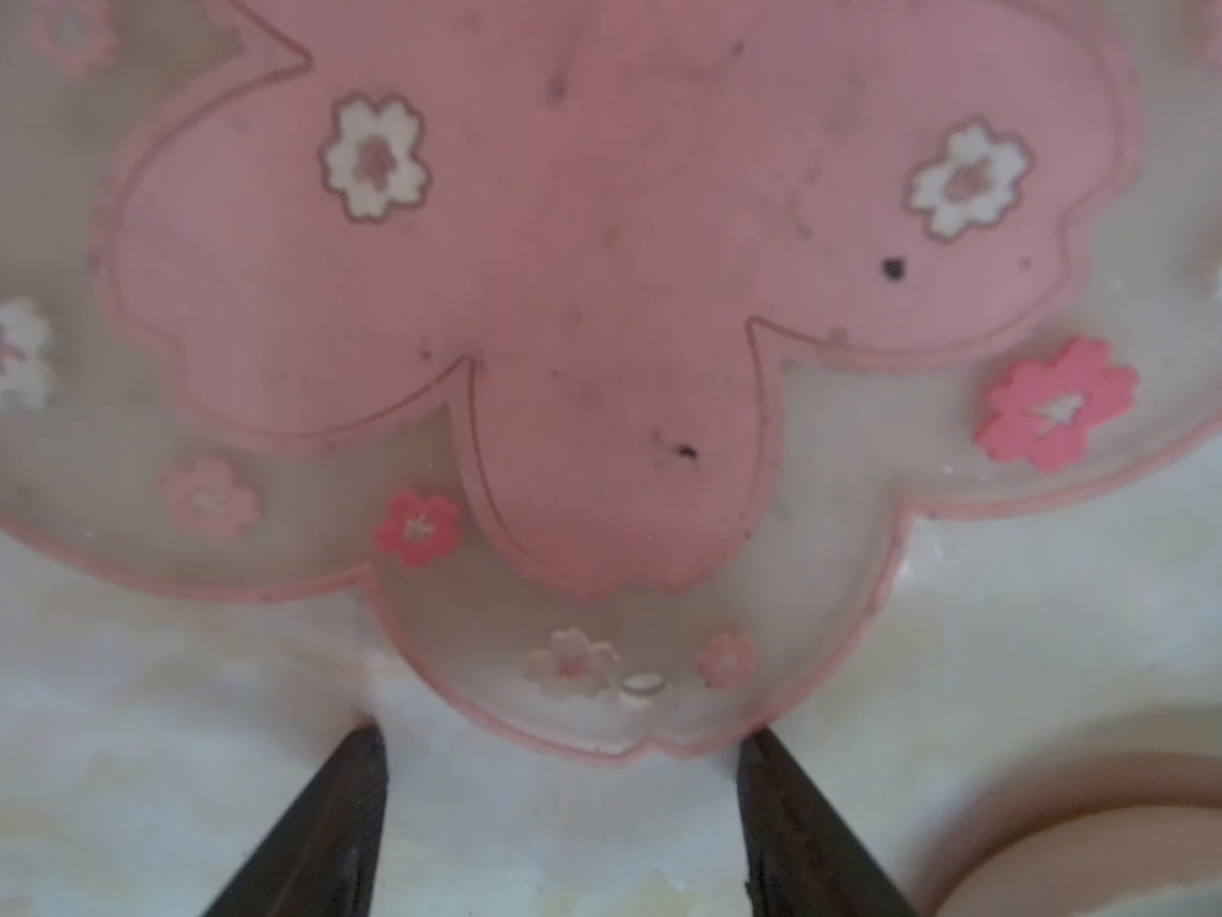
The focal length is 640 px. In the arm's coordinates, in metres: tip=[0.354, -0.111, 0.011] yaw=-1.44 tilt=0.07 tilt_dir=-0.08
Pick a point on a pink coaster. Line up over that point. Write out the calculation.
Pink coaster: pixel (616, 161)
Going straight down, the gripper lands at: (563, 752)
Gap right in the picture ≈ 0.006 m
Gap up in the picture ≈ 0.078 m
Picture right, in the arm's axes = (cos(yaw), sin(yaw)) = (cos(-1.44), sin(-1.44)) = (0.130, -0.991)
Picture up, in the arm's axes = (-sin(yaw), cos(yaw)) = (0.991, 0.130)
Move = gap right × picture right + gap up × picture up = 0.006 × (0.130, -0.991) + 0.078 × (0.991, 0.130) = (0.078, 0.004) m
New position = tip + move = (0.354, -0.111) + (0.078, 0.004) = (0.432, -0.107) m
Length of the move = √(0.078² + 0.004²) = 0.078 m
Lined up before the move (within 0.02 m)? 0.078 ≥ 0.02, so no
